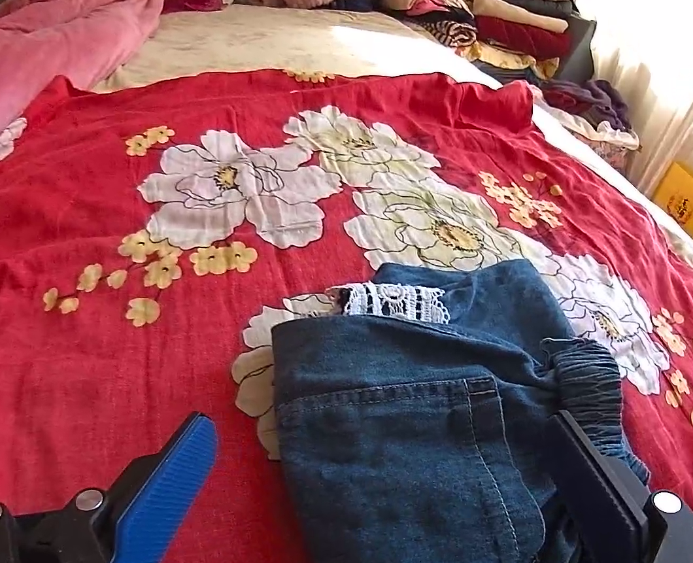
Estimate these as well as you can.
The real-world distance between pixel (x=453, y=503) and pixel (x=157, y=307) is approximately 0.191 m.
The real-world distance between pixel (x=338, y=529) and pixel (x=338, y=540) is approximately 0.005 m.
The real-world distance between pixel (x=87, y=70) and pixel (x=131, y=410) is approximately 0.635 m.
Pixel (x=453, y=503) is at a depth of 0.131 m.
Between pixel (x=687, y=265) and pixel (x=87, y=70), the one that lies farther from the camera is pixel (x=87, y=70).
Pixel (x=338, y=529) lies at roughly 0.131 m from the camera.
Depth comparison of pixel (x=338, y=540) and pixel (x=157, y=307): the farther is pixel (x=157, y=307).
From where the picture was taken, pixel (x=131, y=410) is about 0.177 m away.
